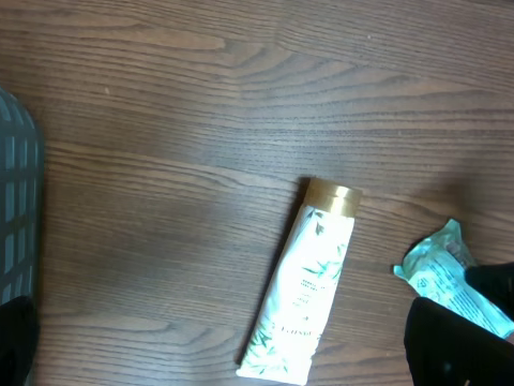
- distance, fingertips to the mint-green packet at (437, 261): 13.3 inches.
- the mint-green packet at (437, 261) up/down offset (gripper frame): Down 5.5 inches.
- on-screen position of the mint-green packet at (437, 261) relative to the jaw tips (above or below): Above.
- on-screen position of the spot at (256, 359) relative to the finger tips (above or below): Below.
